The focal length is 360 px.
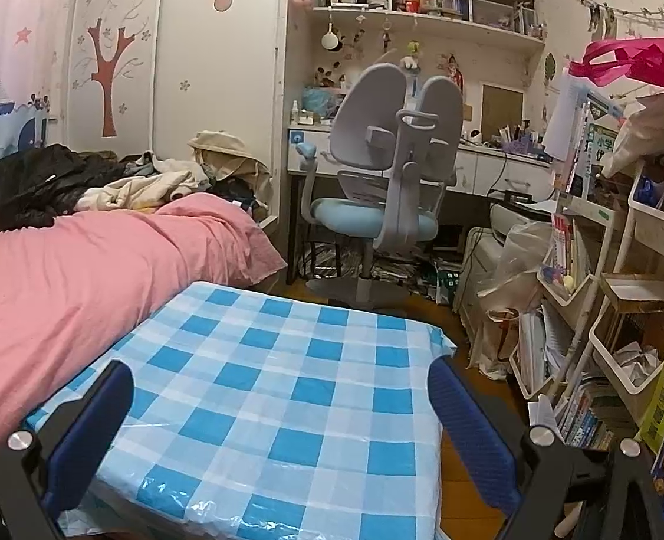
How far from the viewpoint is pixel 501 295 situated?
114.1 cm

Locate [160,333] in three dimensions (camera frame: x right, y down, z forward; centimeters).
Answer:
(-28.0, 10.7, 54.5)

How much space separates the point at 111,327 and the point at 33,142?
4.620ft

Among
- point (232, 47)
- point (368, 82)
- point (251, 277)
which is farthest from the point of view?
point (232, 47)

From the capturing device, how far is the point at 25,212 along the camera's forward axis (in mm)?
837

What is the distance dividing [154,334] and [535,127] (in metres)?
1.860

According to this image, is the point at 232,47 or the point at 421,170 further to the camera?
the point at 232,47

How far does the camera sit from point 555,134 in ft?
2.862

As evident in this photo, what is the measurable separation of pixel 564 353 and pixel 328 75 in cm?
170.0

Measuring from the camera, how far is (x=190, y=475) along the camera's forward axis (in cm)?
31.1

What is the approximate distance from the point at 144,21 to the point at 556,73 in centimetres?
195.2

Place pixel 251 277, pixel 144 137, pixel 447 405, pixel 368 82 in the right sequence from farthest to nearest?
pixel 144 137 → pixel 251 277 → pixel 368 82 → pixel 447 405

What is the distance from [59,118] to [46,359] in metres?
1.763

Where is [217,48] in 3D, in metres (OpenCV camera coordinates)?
(-0.465, -0.961, 1.301)

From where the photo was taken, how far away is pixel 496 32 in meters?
1.364

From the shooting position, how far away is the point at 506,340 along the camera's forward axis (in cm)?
112.3

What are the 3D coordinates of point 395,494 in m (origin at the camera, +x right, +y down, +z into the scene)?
(0.074, 0.231, 0.321)

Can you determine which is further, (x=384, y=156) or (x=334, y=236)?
(x=334, y=236)

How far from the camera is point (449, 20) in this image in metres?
1.352

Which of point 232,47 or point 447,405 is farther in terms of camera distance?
point 232,47

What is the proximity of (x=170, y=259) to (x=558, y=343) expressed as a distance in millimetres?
1076

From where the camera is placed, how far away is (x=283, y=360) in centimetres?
53.6

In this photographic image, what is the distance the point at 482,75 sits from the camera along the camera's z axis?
5.411ft
